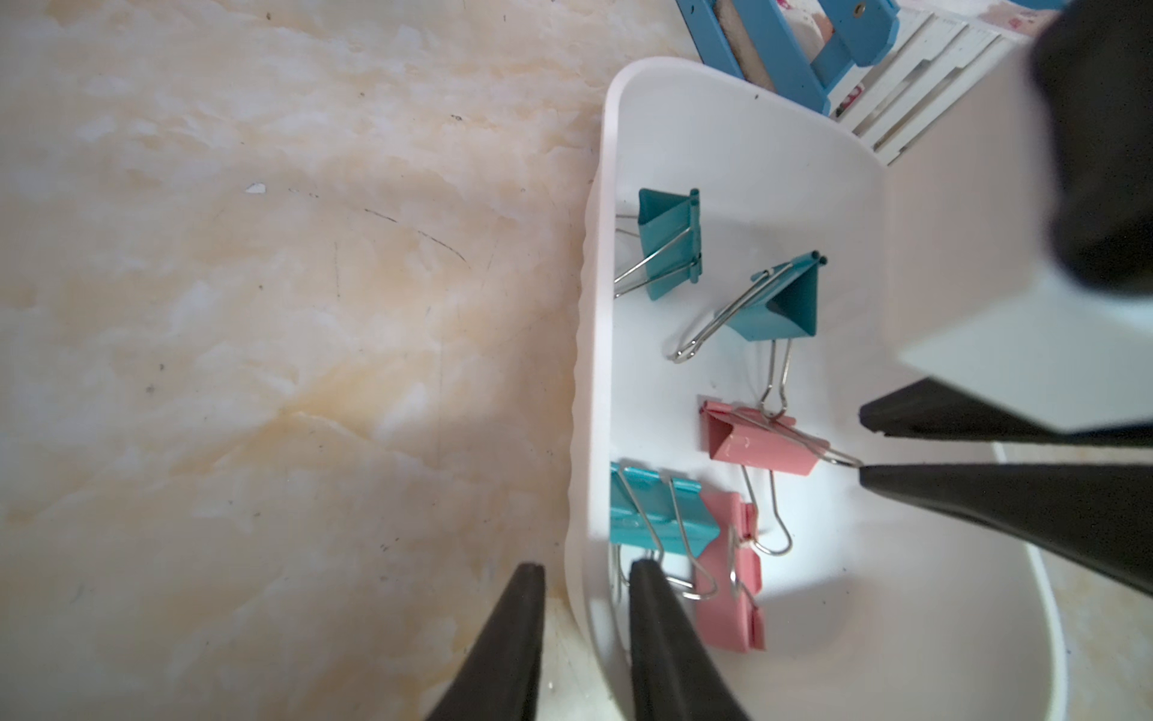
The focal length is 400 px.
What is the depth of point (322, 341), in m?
0.155
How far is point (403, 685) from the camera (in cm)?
12.5
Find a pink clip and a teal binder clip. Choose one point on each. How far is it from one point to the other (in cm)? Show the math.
Pink clip: at (742, 444), depth ~ 17.6 cm
Teal binder clip: at (670, 214), depth ~ 16.6 cm
Gap across the image ~ 9.7 cm
Depth gap = 17.6 - 16.6 = 1.0 cm
Distance = sqrt(gap across the image**2 + depth gap**2) = sqrt(9.7**2 + 1.0**2) = 9.8 cm
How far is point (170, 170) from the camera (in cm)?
16.2
